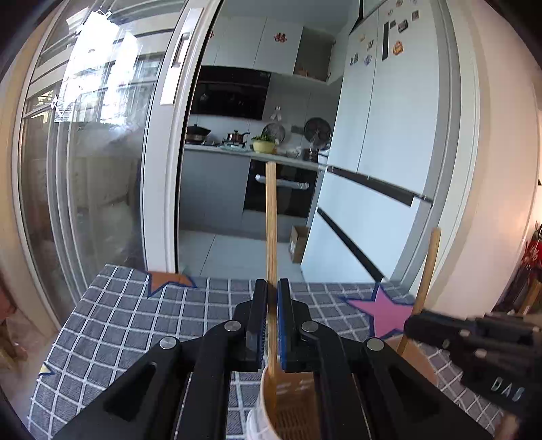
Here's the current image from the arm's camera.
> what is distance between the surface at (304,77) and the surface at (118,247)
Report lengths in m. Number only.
1.97
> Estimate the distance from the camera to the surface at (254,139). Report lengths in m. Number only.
1.74
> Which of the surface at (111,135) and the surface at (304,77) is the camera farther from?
surface at (304,77)
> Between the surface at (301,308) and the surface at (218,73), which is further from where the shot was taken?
surface at (218,73)
